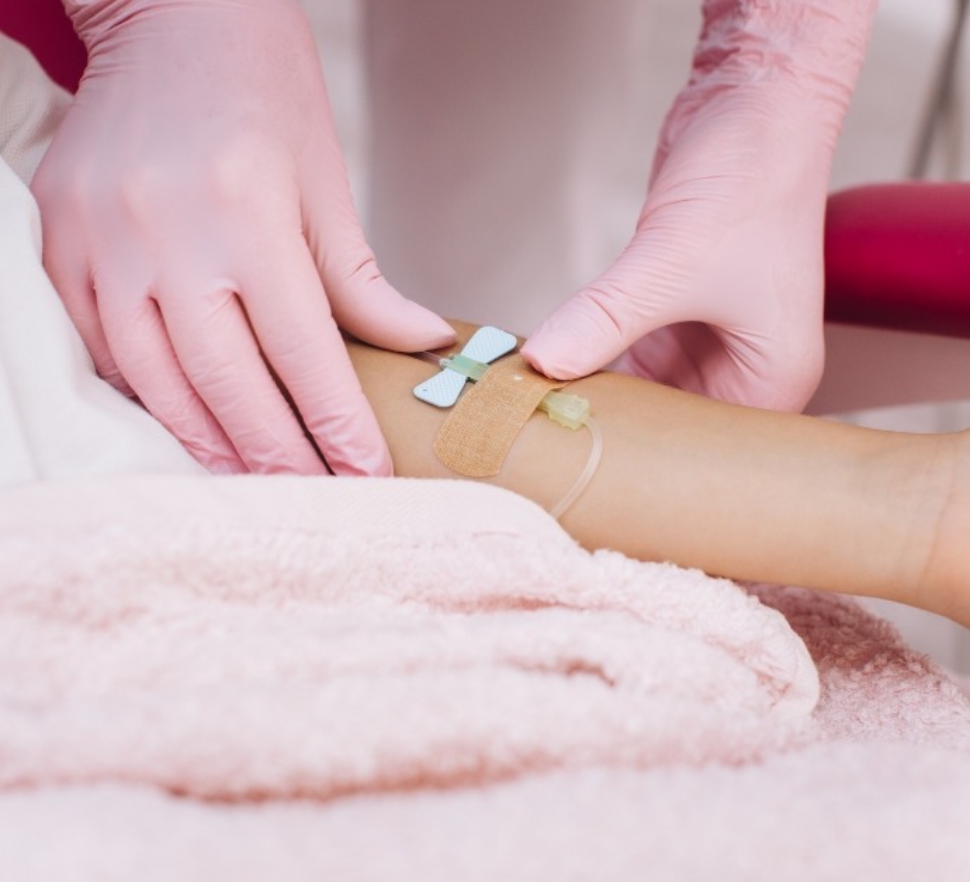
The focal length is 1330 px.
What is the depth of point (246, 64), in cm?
46.4
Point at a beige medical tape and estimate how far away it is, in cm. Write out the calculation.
Pixel: (491, 418)
Edges: (449, 467), (532, 369)
Span in the image = √((532 − 449)² + (467 − 369)²) = 128 px
True span ≈ 4.2 cm
Depth = focal length × true span ÷ span in the image = 1330 × 4.2 ÷ 128 = 43.6 cm
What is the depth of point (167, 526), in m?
0.36
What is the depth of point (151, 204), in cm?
43.8
